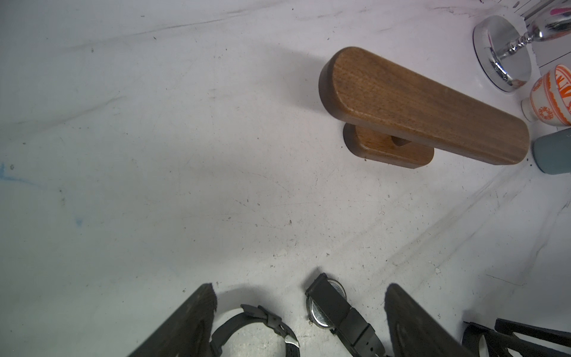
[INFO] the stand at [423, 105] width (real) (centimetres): 9.6
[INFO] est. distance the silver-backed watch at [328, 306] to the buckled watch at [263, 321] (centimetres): 5.8
